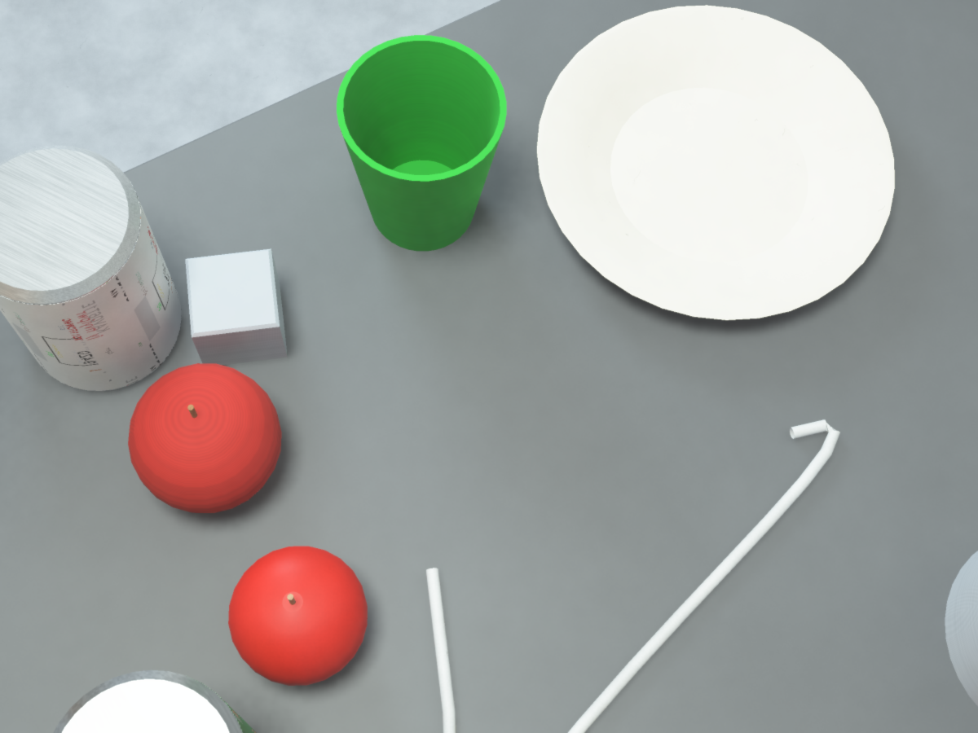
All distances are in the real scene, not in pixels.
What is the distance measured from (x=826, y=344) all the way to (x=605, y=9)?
0.732 feet

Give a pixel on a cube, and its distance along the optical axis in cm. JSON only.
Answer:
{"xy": [235, 307], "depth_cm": 62.4}

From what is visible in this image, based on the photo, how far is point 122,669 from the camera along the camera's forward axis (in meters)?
0.601

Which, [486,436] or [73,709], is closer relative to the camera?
[73,709]

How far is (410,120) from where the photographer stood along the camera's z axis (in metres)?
0.669

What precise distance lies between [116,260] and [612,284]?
0.249 meters

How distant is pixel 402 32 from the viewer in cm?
159.4

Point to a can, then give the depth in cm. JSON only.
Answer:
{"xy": [83, 269], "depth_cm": 55.1}

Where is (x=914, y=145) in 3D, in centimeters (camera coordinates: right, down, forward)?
(22.6, -11.7, 71.8)

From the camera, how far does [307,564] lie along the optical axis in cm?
57.1

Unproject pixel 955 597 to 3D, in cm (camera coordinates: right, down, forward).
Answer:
(21.3, 10.5, 61.8)

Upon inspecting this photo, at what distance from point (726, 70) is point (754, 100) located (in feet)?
0.072

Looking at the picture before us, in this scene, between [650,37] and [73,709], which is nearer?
[73,709]

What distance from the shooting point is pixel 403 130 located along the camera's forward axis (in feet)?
2.210

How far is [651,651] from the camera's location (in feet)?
1.997

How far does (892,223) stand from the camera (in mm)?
700

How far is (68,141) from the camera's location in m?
1.522

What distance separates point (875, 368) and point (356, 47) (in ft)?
3.434
